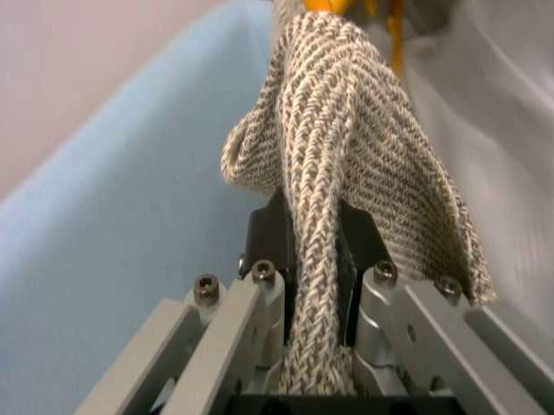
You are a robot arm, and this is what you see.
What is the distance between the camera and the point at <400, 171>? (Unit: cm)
14.4 cm
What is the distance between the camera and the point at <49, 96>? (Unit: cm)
42.0 cm
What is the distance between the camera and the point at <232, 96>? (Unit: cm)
55.8 cm
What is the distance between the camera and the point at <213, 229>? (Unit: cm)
53.5 cm
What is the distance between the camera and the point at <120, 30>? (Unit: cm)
50.2 cm
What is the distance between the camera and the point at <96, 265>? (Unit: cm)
37.9 cm
